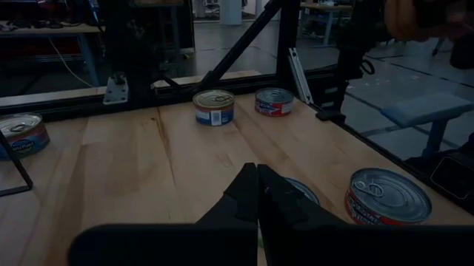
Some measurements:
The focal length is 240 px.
- Does the width of the red-labelled tin at x=274, y=98 exceed 5.6 inches?
- No.
- Which is further into the scene, the red-labelled tin at x=274, y=98 or the silver lid at x=389, y=194?
- The red-labelled tin.
